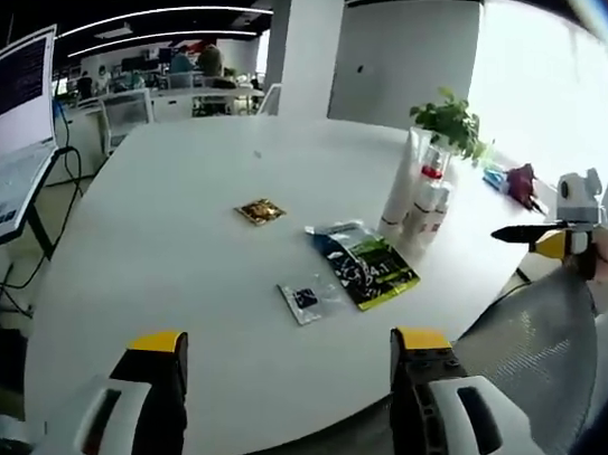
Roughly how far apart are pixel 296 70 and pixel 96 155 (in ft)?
8.132

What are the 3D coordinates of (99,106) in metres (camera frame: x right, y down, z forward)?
(-1.655, -0.997, 1.186)

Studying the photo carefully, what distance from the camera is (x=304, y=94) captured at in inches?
104.91

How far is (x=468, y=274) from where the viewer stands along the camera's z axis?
33.8 centimetres

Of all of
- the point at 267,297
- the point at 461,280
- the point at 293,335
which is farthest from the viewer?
the point at 461,280

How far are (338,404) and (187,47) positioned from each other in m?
5.579

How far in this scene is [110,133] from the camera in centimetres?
134.9

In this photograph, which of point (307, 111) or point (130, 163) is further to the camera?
point (307, 111)

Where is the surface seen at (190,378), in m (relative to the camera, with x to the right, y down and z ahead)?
(-0.100, 0.139, 0.166)

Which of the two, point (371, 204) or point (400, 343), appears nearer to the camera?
point (400, 343)

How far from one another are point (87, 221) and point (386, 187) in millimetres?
664

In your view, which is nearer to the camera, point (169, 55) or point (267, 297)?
point (267, 297)

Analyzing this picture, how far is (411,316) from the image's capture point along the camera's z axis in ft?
0.856

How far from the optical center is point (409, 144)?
0.950 feet

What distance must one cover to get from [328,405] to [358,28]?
412.7 centimetres

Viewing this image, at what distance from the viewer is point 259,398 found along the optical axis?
16.5cm

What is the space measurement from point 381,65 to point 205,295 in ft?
11.344

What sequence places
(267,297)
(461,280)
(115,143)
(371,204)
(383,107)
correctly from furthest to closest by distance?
(383,107) → (115,143) → (371,204) → (461,280) → (267,297)

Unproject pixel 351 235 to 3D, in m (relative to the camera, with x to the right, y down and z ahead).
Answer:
(0.075, 0.012, 0.371)

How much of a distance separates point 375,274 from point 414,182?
15.0 centimetres

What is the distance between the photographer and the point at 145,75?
301.4 cm

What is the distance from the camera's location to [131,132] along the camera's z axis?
0.741 meters

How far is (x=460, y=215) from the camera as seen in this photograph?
20.73 inches
